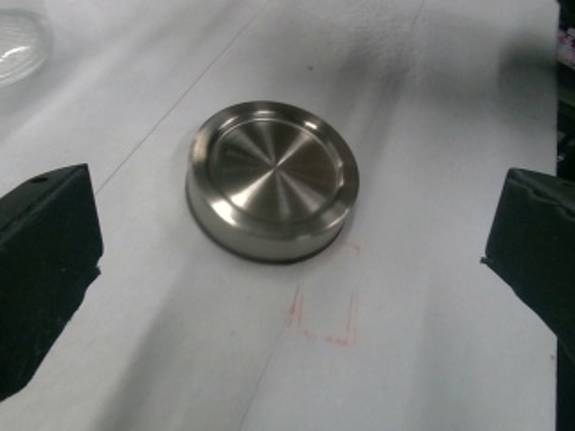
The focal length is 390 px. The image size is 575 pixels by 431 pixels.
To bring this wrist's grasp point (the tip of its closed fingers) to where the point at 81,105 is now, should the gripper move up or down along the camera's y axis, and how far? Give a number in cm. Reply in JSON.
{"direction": "up", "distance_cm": 4.7}

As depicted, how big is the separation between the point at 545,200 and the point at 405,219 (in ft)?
0.366

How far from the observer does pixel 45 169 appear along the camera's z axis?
0.157m

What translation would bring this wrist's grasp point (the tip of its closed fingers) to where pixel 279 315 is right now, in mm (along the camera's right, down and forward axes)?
(-3, 42, 40)

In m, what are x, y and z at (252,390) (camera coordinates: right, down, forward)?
(-0.012, 0.060, 0.132)

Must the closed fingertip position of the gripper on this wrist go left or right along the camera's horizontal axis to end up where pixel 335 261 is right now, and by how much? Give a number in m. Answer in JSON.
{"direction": "right", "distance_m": 0.020}

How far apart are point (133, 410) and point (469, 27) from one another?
0.323 metres

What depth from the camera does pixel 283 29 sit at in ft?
0.792

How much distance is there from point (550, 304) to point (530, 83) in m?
0.253

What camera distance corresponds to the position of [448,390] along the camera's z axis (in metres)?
0.149

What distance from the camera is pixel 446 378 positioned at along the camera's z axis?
0.151 meters

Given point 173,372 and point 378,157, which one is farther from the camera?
point 378,157

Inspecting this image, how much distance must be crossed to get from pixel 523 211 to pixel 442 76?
20.2 cm

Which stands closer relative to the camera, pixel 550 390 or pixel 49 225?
pixel 49 225

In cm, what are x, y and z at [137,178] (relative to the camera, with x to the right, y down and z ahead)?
(-6.5, -1.6, 16.5)

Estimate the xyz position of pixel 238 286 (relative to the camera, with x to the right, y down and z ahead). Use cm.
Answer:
(-1.9, 2.7, 15.0)

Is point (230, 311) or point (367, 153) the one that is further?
point (367, 153)

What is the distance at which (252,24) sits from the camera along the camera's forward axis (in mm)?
238

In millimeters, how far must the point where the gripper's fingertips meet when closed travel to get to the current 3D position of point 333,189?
58

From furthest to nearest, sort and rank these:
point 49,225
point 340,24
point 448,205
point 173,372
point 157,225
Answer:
point 340,24 > point 448,205 > point 157,225 > point 173,372 > point 49,225

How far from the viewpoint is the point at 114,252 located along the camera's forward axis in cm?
14.6

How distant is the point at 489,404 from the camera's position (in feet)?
0.490

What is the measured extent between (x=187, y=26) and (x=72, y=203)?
0.187 meters

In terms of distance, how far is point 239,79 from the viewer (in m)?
0.210

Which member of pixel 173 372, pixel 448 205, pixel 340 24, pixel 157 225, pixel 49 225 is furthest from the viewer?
pixel 340 24

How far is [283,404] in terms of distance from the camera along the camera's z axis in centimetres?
13.2
